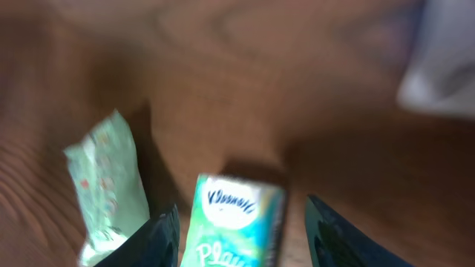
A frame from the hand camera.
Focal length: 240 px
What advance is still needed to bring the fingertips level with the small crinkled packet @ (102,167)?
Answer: 0.077 metres from the fingertips.
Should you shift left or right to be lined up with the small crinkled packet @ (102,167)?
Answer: That's left.
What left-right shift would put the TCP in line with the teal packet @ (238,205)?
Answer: 0.002 metres right, more or less.
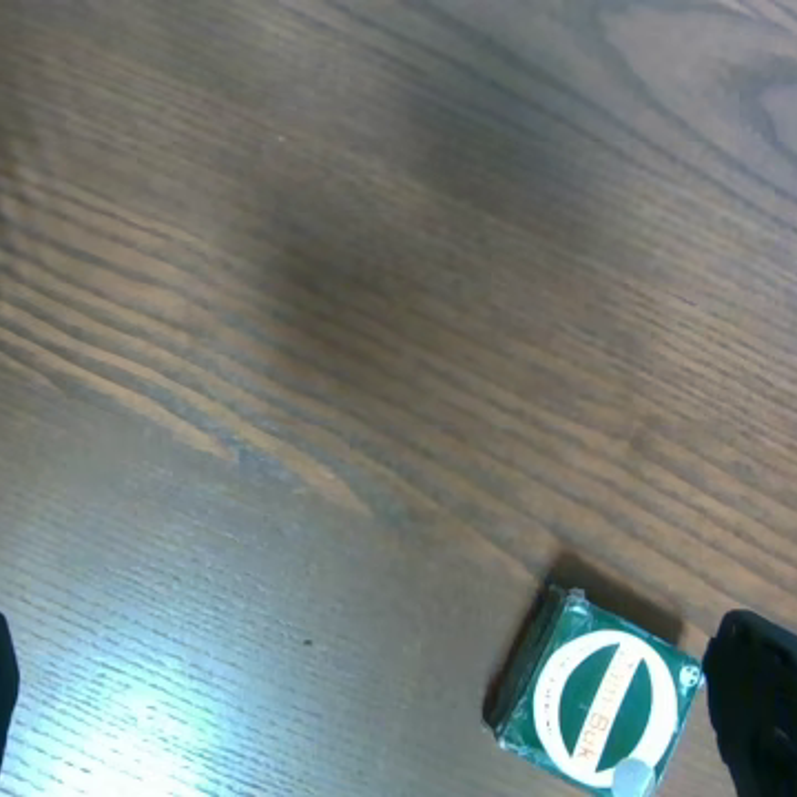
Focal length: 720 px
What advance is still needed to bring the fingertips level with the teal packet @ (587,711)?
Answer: 0.117 metres from the fingertips.
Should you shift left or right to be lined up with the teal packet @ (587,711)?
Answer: That's right.
